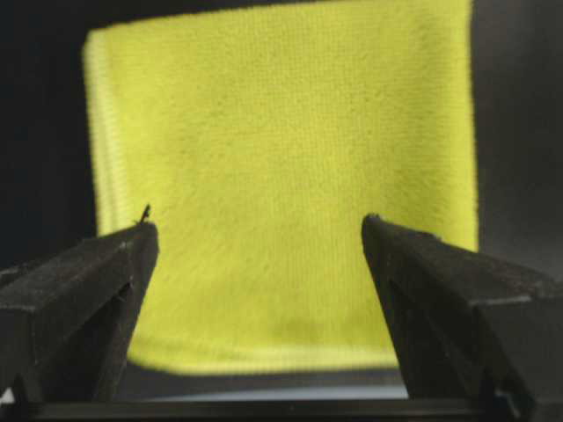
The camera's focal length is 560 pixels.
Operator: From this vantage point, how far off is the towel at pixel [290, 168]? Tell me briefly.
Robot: Seen from the camera, the towel at pixel [290, 168] lies at a depth of 23.5 centimetres.
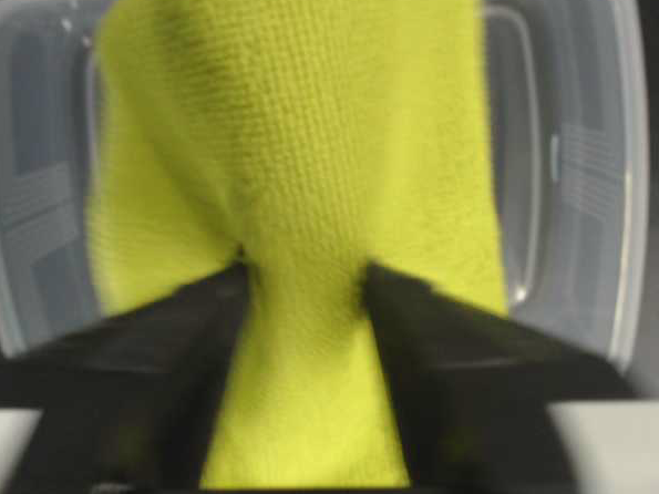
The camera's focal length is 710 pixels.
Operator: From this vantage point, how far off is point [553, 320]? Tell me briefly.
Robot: Seen from the camera, point [553, 320] lies at a depth of 29.8 centimetres.
